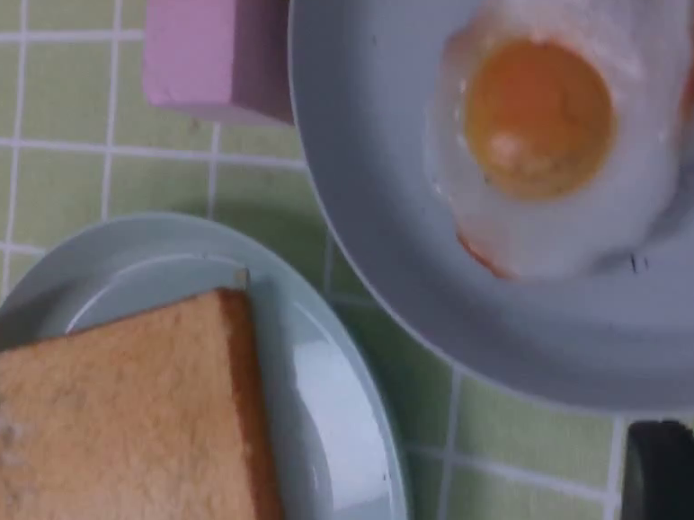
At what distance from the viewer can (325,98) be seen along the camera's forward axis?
0.828 ft

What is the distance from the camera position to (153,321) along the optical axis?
270 millimetres

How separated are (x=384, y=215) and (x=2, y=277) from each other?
177 mm

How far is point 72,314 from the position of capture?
31.4 cm

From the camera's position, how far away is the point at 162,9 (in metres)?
0.257

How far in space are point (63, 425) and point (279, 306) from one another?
8.2cm

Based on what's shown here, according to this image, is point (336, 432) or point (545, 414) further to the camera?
point (336, 432)

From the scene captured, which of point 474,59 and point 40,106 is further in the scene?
point 40,106

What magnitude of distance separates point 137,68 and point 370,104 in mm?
102

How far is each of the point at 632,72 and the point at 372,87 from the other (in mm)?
84

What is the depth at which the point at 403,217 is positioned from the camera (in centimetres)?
24.5

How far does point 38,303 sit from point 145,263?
4.5cm

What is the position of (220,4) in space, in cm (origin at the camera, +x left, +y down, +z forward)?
(3.6, -7.4, 24.6)

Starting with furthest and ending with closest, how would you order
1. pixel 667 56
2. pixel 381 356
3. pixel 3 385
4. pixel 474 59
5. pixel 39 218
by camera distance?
pixel 39 218 > pixel 3 385 > pixel 381 356 > pixel 474 59 > pixel 667 56

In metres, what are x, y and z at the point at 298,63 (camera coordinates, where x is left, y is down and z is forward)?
(0.014, -0.059, 0.250)

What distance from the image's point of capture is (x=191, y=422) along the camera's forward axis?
262 millimetres

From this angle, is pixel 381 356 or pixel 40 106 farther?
pixel 40 106

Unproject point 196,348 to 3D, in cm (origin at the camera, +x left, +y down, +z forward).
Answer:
(4.7, 2.8, 26.4)

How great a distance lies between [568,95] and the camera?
20.5cm

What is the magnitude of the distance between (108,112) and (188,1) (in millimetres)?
80

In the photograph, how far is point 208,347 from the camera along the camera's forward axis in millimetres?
262

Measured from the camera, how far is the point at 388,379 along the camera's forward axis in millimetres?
252

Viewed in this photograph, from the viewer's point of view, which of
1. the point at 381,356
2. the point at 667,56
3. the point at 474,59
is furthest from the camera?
the point at 381,356
